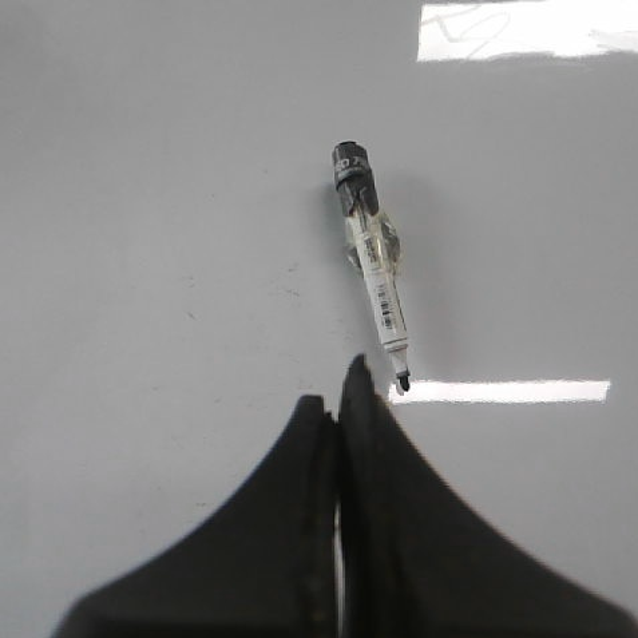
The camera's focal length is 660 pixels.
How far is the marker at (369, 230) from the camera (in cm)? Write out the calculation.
Real size: about 13.5 cm
Edges: (352, 142), (401, 390)
Size in pixels = sqrt((401 - 352)^2 + (390 - 142)^2) = 253 px
Distance from the camera = focal length * real size / size in pixels = 660 * 13.5 / 253 = 35.2 cm
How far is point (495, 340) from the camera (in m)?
0.36
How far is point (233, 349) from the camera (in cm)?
35.8
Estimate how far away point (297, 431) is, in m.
0.10
